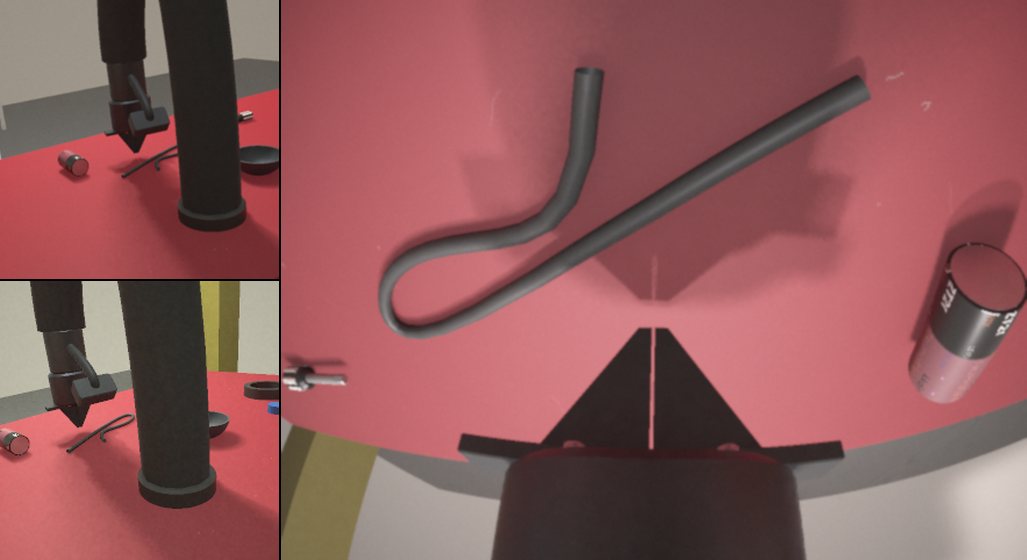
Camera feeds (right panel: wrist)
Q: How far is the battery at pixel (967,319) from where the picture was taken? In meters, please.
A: roughly 0.095 m
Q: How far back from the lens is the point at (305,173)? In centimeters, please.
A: roughly 9.5 cm
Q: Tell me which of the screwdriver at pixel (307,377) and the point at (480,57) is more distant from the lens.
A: the screwdriver at pixel (307,377)
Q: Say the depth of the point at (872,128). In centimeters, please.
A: roughly 8.3 cm
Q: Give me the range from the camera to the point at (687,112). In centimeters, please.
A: roughly 8.5 cm
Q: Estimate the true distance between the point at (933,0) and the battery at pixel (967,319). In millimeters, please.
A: roughly 93 mm
